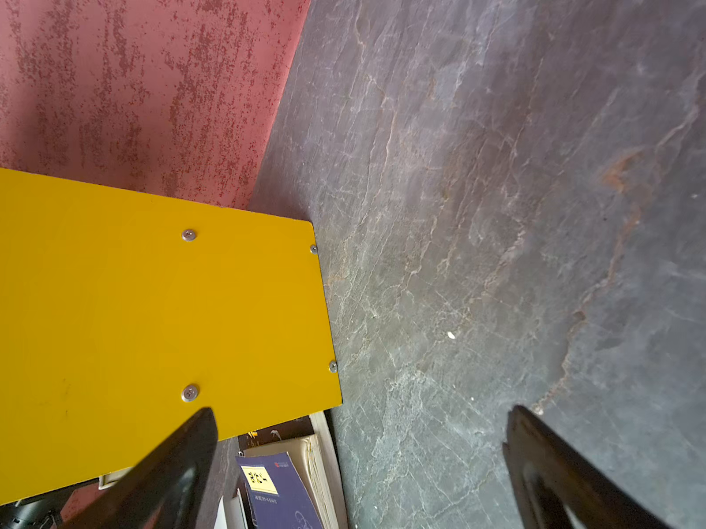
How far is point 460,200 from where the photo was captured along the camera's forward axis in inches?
8.42

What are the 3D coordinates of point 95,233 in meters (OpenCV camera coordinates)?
(-0.200, -0.023, 0.234)

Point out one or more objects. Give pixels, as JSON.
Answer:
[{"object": "black book", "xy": [277, 433]}]

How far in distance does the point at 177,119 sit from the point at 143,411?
41.0cm

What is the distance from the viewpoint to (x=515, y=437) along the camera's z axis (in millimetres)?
89

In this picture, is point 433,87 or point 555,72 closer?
point 555,72

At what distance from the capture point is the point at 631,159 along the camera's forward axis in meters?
0.142

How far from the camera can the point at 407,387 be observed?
24.3cm

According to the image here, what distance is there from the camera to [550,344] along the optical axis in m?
0.166

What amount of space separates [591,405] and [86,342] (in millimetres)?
309

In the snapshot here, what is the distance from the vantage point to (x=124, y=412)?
206mm

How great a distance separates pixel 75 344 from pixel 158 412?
0.226ft

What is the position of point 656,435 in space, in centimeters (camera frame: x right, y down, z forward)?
(13.5, 7.1, 13.2)

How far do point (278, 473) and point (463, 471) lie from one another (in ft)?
0.626

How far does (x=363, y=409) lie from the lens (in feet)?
0.924

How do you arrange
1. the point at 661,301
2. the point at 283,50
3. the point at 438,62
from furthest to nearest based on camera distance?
the point at 283,50, the point at 438,62, the point at 661,301

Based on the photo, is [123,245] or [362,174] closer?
[123,245]

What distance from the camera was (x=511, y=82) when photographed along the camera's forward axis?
18.8cm
